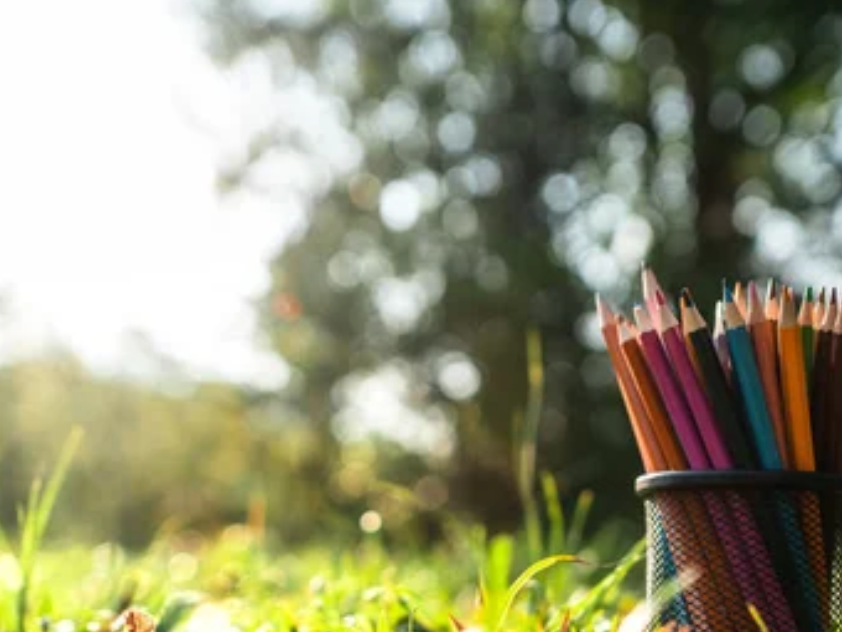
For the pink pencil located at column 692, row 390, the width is 0.7 cm.
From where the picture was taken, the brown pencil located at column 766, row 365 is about 55.8 cm away.
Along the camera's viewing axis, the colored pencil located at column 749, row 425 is 56.1 cm out.
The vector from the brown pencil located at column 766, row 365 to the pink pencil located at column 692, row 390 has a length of 3.0 cm.
